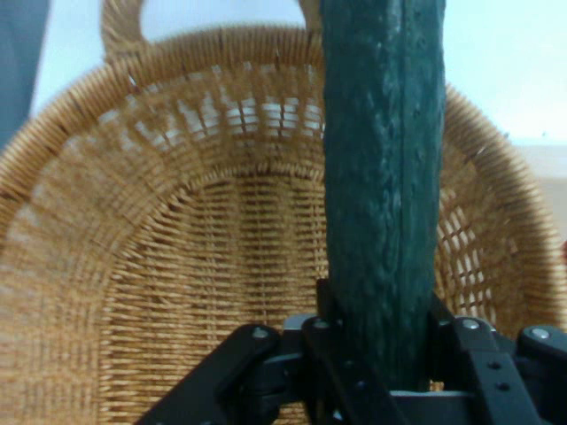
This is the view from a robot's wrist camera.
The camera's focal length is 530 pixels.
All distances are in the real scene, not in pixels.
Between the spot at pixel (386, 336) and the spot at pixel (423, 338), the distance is 0.012 m.
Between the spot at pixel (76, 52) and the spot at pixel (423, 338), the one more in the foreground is the spot at pixel (423, 338).
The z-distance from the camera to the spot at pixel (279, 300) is 0.280 m.
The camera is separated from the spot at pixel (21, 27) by 0.422 m.
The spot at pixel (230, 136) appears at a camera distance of 0.289 m.
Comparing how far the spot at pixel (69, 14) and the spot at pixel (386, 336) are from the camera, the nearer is the spot at pixel (386, 336).
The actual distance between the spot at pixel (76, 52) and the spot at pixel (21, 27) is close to 0.108 m.
